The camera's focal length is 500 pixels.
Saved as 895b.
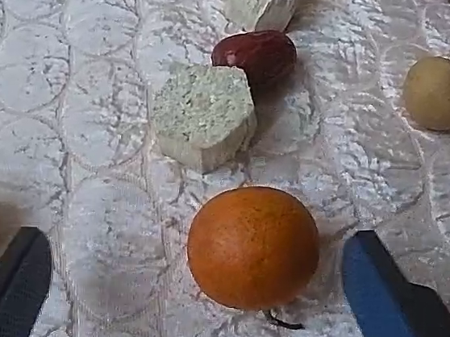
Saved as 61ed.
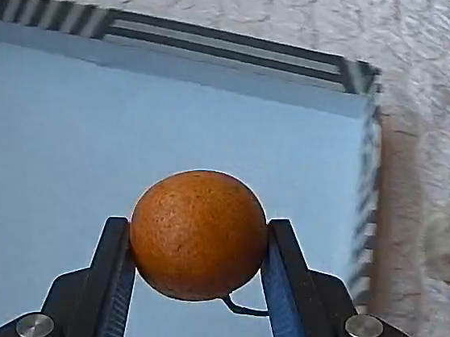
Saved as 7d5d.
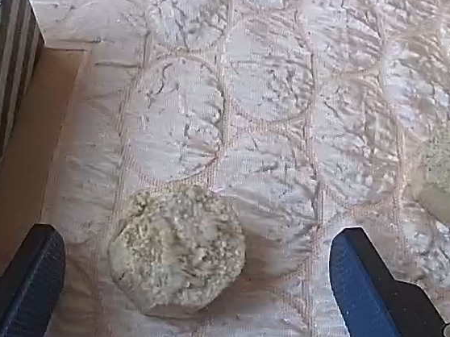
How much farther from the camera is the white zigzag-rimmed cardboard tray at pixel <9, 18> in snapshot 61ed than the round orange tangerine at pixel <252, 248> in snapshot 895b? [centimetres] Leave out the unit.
14
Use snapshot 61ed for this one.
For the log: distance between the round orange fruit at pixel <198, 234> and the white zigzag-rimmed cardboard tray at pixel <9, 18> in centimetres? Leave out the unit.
19
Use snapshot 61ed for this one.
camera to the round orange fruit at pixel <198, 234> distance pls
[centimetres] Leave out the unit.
10
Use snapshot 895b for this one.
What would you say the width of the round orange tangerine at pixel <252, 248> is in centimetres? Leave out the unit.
3
